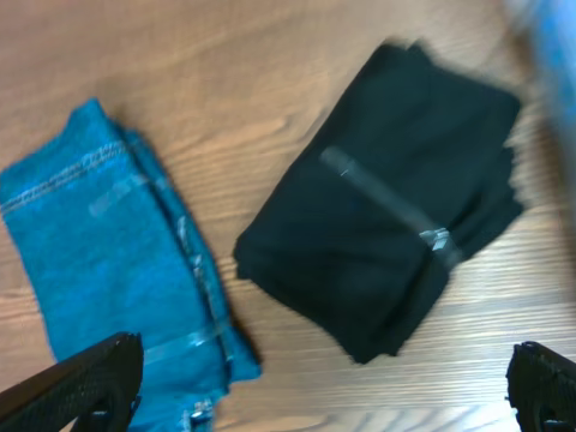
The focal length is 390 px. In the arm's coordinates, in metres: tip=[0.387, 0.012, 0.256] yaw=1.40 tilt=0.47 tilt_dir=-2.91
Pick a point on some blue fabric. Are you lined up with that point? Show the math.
Blue fabric: pixel (118, 258)
Where the gripper would land: (381, 254)
Offset right in the picture: about -0.239 m
Offset up in the picture: about -0.012 m
Picture right, in the arm's axes = (cos(yaw), sin(yaw)) = (cos(1.40), sin(1.40)) = (0.170, 0.985)
Picture up, in the arm's axes = (-sin(yaw), cos(yaw)) = (-0.985, 0.170)
Move = offset right * picture right + offset up * picture up = -0.239 * (0.170, 0.985) + (-0.012) * (-0.985, 0.170) = (-0.029, -0.237) m
Target = tip + move = (0.387, 0.012) + (-0.029, -0.237) = (0.358, -0.225) m
Distance to move = sqrt((-0.029)^2 + (-0.237)^2) = 0.239 m
Lined up (within 0.02 m)? 0.239 >= 0.02, so no
